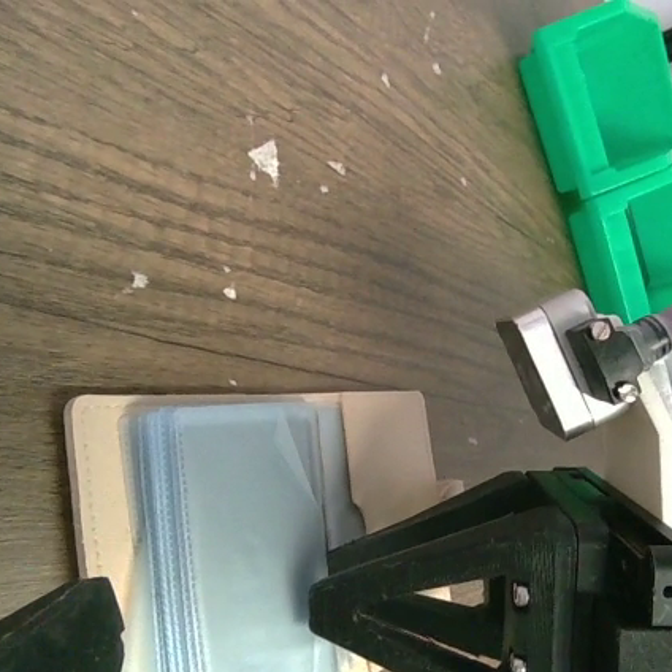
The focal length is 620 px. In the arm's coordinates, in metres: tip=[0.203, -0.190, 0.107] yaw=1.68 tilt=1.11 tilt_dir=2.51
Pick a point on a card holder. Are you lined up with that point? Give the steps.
Card holder: pixel (233, 492)
Where the gripper would land if lowered vertically: (79, 597)
Error right in the image ~ 0.034 m
Error up in the image ~ 0.027 m
Image right, in the arm's axes = (cos(yaw), sin(yaw)) = (cos(1.68), sin(1.68)) = (-0.109, 0.994)
Image up, in the arm's axes = (-sin(yaw), cos(yaw)) = (-0.994, -0.109)
Move = error right * image right + error up * image up = 0.034 * (-0.109, 0.994) + 0.027 * (-0.994, -0.109) = (-0.031, 0.031) m
Goal = tip + move = (0.203, -0.190) + (-0.031, 0.031) = (0.172, -0.159) m
Length of the move = sqrt((-0.031)**2 + 0.031**2) = 0.044 m
Lined up (within 0.02 m)? 0.044 >= 0.02, so no
